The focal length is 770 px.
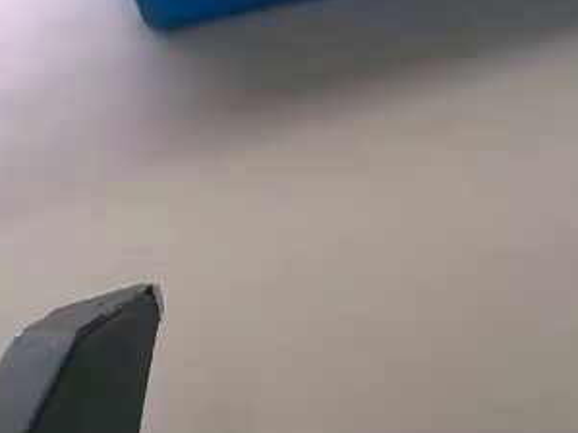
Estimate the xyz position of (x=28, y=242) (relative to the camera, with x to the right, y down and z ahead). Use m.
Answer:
(-0.070, 0.007, 0.212)

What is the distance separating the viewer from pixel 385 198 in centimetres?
19.7

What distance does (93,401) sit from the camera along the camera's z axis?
7.9 cm

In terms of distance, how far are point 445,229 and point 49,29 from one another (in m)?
0.234

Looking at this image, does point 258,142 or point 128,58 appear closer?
point 258,142

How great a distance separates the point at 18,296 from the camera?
0.633ft

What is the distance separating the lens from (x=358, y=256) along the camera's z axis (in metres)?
0.180

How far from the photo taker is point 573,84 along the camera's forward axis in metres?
0.227

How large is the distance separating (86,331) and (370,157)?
14.4cm

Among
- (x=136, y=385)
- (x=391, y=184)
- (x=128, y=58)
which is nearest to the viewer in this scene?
(x=136, y=385)

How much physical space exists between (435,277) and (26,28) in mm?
258

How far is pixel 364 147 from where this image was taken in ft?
0.720

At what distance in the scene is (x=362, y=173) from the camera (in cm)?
20.9

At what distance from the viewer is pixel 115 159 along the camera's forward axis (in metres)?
0.240

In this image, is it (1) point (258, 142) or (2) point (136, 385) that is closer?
(2) point (136, 385)

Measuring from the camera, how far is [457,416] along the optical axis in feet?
0.447

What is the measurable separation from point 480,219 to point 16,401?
13.4cm

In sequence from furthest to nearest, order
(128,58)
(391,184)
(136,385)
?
(128,58) > (391,184) > (136,385)

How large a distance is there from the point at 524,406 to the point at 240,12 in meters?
0.233

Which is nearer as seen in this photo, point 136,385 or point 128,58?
point 136,385

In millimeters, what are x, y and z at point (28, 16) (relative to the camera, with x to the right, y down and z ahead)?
(-120, -92, 369)

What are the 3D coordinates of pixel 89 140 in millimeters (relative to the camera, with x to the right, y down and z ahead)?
(-64, -24, 255)

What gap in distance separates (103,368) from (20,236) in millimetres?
142
